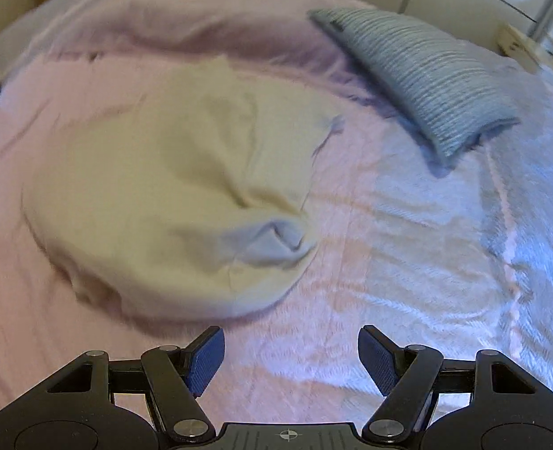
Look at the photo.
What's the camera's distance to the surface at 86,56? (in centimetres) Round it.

roughly 61cm

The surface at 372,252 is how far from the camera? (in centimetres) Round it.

roughly 44cm

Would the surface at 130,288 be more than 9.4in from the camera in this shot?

yes

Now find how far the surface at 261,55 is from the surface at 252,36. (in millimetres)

roughly 47mm

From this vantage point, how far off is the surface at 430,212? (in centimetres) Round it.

roughly 49cm

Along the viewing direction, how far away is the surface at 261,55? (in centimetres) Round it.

roughly 64cm

